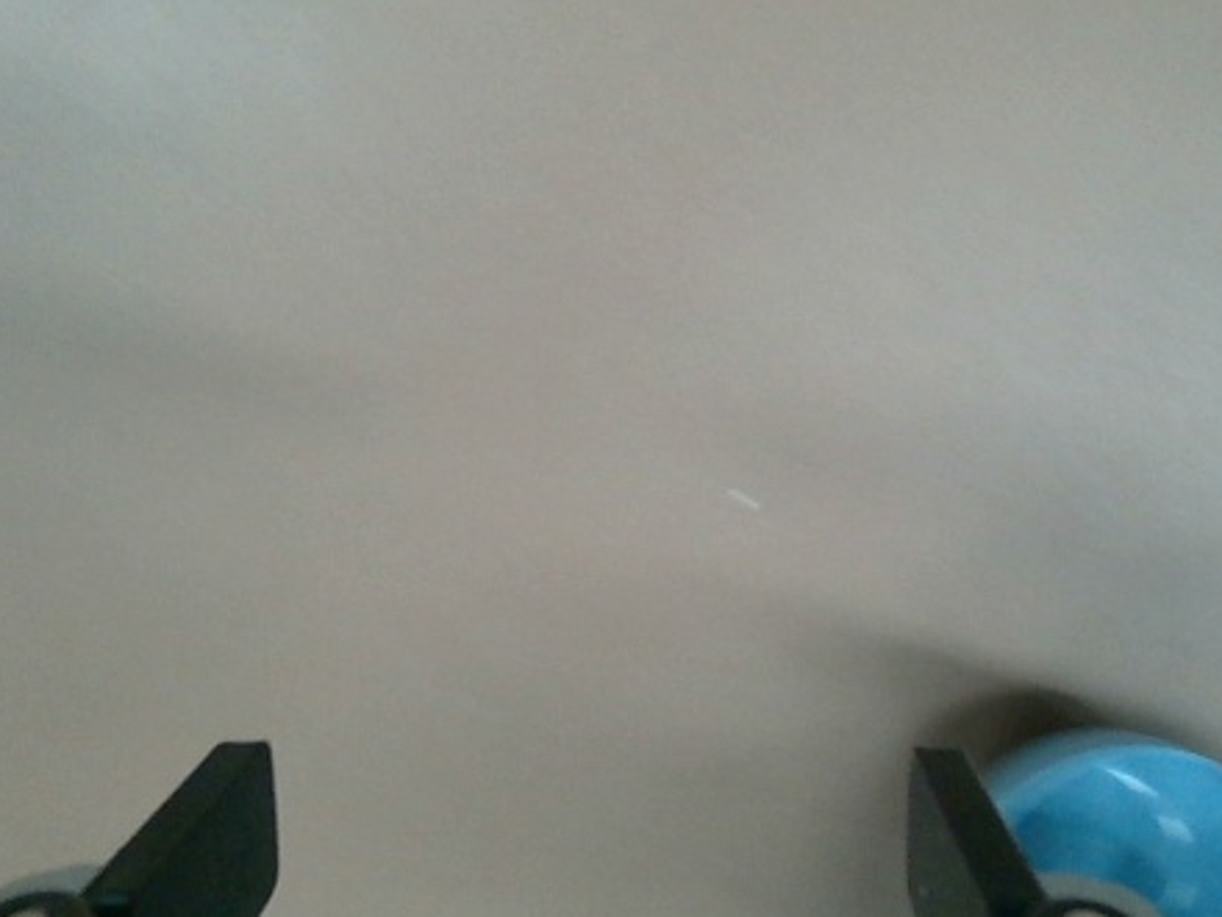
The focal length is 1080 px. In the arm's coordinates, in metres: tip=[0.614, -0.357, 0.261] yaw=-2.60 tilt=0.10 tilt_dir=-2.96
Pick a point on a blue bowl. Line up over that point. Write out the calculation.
Blue bowl: at (1145, 840)
Where the gripper would land: (572, 482)
Gap right in the picture ≈ 0.236 m
Gap up in the picture ≈ -0.159 m
Picture right, in the arm's axes = (cos(yaw), sin(yaw)) = (cos(-2.60), sin(-2.60)) = (-0.857, -0.516)
Picture up, in the arm's axes = (-sin(yaw), cos(yaw)) = (0.516, -0.857)
Move = gap right · picture right + gap up · picture up = 0.236 · (-0.857, -0.516) + (-0.159) · (0.516, -0.857) = (-0.284, 0.014) m
Goal = tip + move = (0.614, -0.357) + (-0.284, 0.014) = (0.330, -0.343) m
Length of the move = √((-0.284)² + 0.014²) = 0.284 m
Already lined up (within 0.02 m)? 0.284 ≥ 0.02, so no
